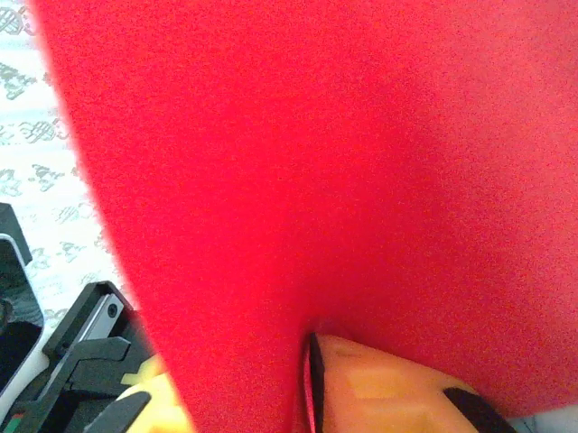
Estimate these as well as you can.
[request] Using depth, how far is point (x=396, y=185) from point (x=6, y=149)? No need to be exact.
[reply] 61 centimeters
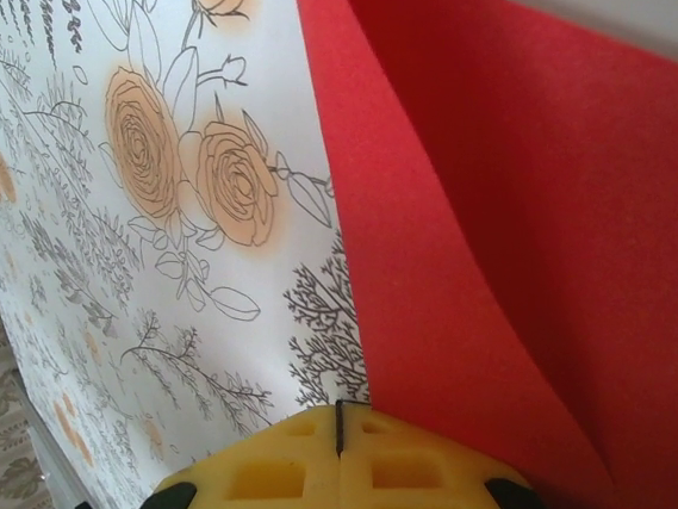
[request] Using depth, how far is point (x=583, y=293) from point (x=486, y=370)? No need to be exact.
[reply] 2 centimeters
